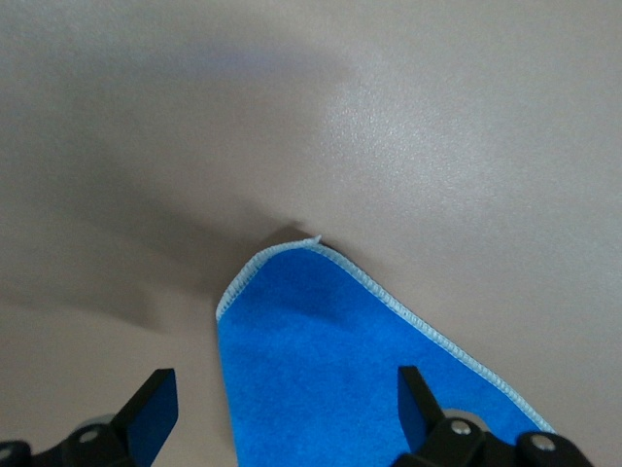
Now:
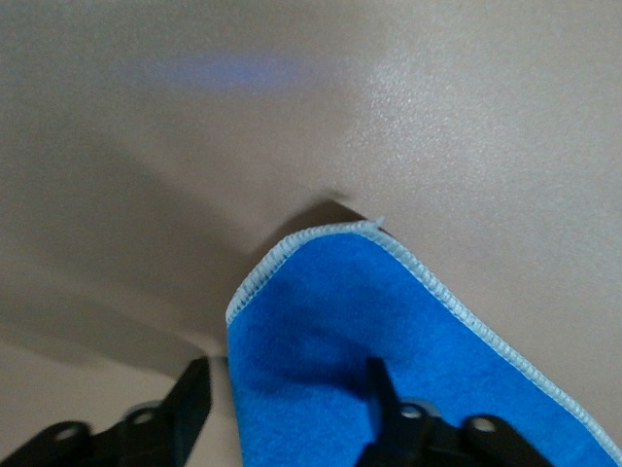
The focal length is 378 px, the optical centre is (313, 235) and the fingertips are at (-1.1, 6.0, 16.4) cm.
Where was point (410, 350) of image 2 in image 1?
[359, 338]
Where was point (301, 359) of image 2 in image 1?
[274, 345]
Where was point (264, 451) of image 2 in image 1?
[247, 416]
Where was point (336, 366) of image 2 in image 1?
[302, 351]
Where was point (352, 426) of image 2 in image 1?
[317, 399]
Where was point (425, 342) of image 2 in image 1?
[370, 331]
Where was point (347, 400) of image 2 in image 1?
[312, 378]
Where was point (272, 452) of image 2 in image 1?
[254, 417]
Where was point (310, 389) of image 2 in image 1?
[281, 368]
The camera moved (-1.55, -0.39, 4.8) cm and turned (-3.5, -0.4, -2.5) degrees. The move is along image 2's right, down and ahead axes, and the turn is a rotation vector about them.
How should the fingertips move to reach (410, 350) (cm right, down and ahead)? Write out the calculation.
Same point in image 1: (359, 338)
Lens distortion: small
Corrected for the turn = (359, 338) rotated by (3.5, 0.4, 2.5) degrees = (357, 316)
Disparity in x = 357 - 410 = -53 px
Pixels from centre = 357 - 313 = 44 px
Depth = (focal length · move right - pixels from centre · move ahead) / disparity = (378 · (-1.55) - 44 · 4.8) / (-53) = (-585.9 - 211.2) / (-53) = -797.1 / (-53) = 15.0 cm
Right of the camera = (x - centre x) · depth / focal length = (410 - 313) · 15.0 / 378 = 3.8 cm
Down from the camera = (y - centre y) · depth / focal length = (350 - 235) · 15.0 / 378 = 4.6 cm
From the fingertips = (right, down, depth) - fingertips = (3.8, 4.6, 15.0) - (-1.1, 6.0, 16.4) = (4.9, -1.4, -1.4) cm
Is that point where the fingertips would close? maybe
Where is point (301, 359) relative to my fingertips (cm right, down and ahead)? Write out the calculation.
Same point in image 1: (274, 345)
Lens distortion: small
Corrected for the turn = (274, 345) rotated by (3.5, 0.4, 2.5) degrees = (273, 319)
Disparity in y = 319 - 359 = -40 px
Pixels from centre = 319 - 235 = 84 px
Depth = (focal length · move down - pixels from centre · move ahead) / disparity = (378 · (-0.39) - 84 · 4.8) / (-40) = (-147.42 - 403.2) / (-40) = -550.62 / (-40) = 13.8 cm
Right of the camera = (x - centre x) · depth / focal length = (301 - 313) · 13.8 / 378 = -0.4 cm
Down from the camera = (y - centre y) · depth / focal length = (359 - 235) · 13.8 / 378 = 4.5 cm
From the fingertips = (right, down, depth) - fingertips = (-0.4, 4.5, 13.8) - (-1.1, 6.0, 16.4) = (0.7, -1.5, -2.6) cm
Is that point where the fingertips would close? maybe
